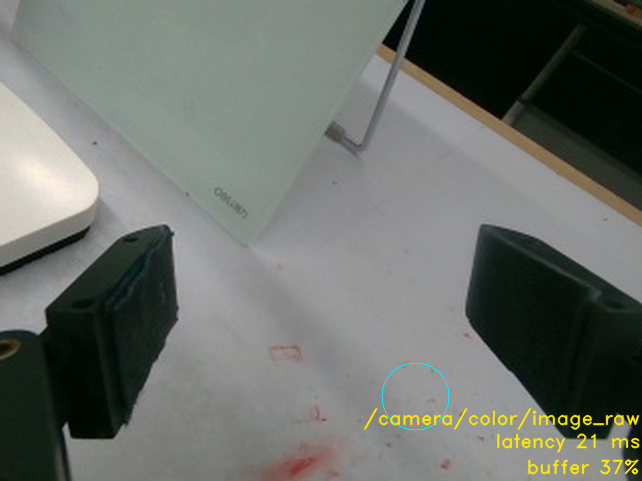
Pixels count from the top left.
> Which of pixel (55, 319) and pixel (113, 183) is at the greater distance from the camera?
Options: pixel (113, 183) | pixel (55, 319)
pixel (113, 183)
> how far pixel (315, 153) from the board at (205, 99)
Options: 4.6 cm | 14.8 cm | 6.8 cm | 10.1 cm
10.1 cm
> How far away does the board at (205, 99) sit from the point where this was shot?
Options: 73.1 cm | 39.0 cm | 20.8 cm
20.8 cm
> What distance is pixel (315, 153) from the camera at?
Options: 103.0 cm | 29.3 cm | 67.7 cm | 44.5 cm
29.3 cm
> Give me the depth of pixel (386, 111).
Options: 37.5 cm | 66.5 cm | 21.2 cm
37.5 cm
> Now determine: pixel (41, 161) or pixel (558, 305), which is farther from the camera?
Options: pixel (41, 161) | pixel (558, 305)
pixel (41, 161)
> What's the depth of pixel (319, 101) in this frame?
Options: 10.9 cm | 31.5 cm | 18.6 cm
18.6 cm
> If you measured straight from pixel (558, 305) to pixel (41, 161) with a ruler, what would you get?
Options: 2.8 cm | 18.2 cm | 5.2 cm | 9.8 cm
18.2 cm
